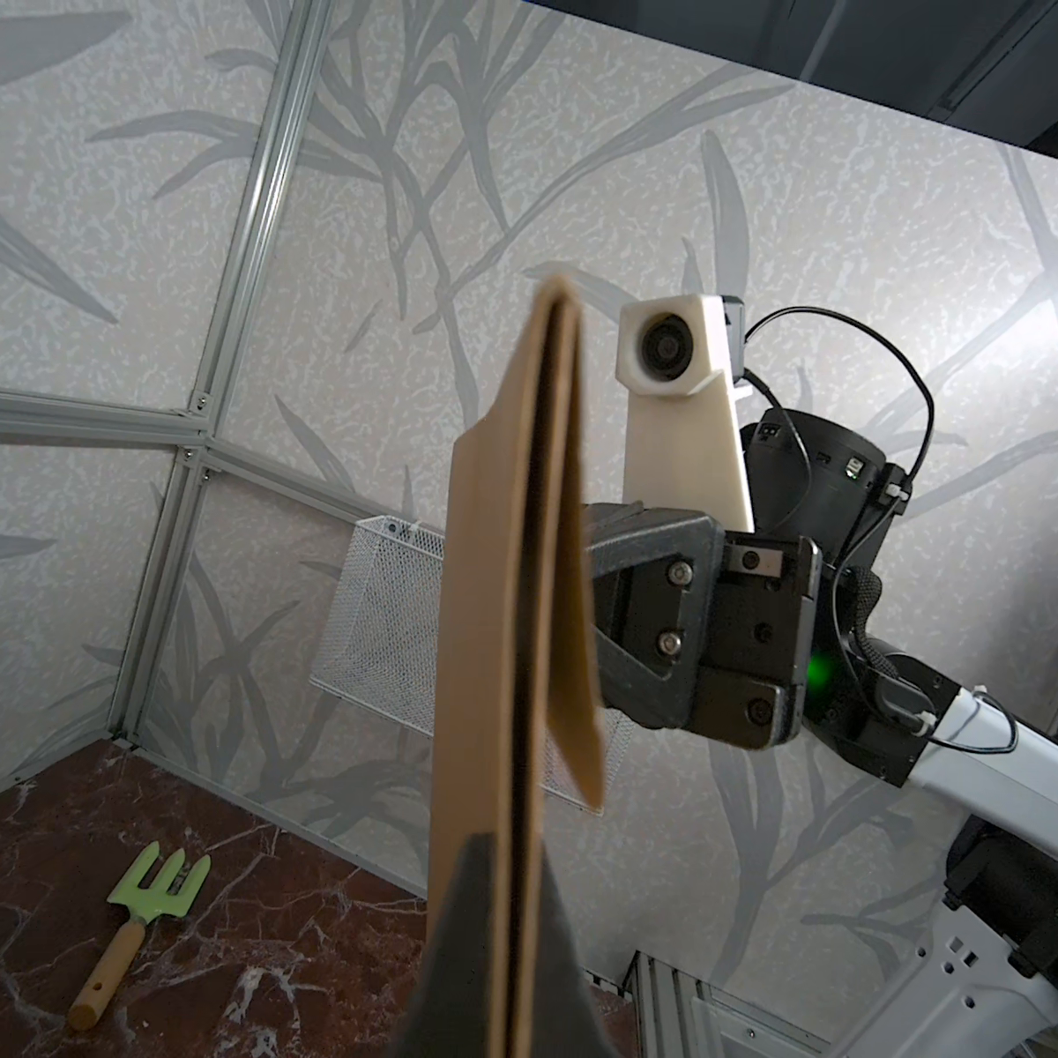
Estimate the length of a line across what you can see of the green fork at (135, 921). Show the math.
Physical size ≈ 16.8 cm
Endpoints: (69, 1012), (184, 854)
Size in the image = √((184 − 69)² + (1012 − 854)²) = 195 px
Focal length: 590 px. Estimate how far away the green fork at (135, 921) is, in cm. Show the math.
Distance = focal length × physical size / size in the image = 590 × 16.8 / 195 = 50.8 cm
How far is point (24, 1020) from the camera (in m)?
0.44
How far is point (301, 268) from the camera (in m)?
0.74
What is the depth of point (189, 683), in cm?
81.3
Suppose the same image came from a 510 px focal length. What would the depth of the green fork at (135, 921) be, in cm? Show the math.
Distance = focal length × physical size / size in the image = 510 × 16.8 / 195 = 43.9 cm
